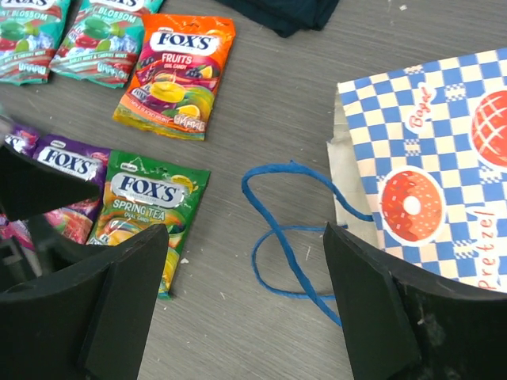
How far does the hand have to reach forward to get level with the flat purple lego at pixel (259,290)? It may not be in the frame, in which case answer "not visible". not visible
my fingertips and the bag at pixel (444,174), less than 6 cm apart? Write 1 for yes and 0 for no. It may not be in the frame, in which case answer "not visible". 0
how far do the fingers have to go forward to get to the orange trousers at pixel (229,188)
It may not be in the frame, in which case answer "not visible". not visible
